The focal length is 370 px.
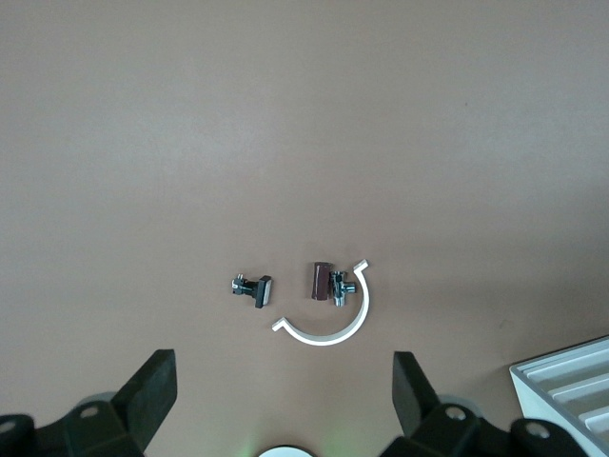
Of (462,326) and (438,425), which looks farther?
(462,326)

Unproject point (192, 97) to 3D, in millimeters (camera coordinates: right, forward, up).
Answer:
(-190, 607, 223)

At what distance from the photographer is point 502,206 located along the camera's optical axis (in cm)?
61.9

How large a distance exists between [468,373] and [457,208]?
11.77 inches

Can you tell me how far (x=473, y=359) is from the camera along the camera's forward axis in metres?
0.656

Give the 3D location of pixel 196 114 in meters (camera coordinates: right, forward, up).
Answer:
(-0.184, 0.610, 0.196)

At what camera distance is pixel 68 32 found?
597mm

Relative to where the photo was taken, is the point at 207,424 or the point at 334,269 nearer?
the point at 334,269

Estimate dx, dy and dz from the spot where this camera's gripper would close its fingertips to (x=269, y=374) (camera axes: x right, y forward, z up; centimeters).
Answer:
(-5.8, 50.5, -19.6)

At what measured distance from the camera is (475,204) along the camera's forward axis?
62.0 centimetres

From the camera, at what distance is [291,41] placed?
1.939 ft

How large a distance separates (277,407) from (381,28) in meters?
0.679

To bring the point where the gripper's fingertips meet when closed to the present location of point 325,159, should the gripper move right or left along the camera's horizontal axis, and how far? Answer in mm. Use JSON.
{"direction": "right", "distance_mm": 41}

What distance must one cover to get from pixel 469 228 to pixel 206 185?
45.4cm

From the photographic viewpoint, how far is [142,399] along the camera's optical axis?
4.70 inches

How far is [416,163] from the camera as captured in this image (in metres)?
0.613

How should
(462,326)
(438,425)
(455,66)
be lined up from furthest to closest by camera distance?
1. (462,326)
2. (455,66)
3. (438,425)

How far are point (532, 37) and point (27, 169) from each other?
866mm

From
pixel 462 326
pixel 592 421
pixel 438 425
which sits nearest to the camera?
pixel 438 425

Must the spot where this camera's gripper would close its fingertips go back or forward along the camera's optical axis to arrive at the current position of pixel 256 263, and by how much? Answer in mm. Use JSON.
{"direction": "forward", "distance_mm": 478}

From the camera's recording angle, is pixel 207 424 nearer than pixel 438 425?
No

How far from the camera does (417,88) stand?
596mm

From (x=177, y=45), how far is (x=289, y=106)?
0.207 m

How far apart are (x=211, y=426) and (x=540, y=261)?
0.663 meters

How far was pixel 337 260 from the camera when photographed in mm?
638

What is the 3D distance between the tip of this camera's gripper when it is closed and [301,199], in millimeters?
476

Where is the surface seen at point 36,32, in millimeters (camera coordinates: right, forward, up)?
(-442, 598, 326)
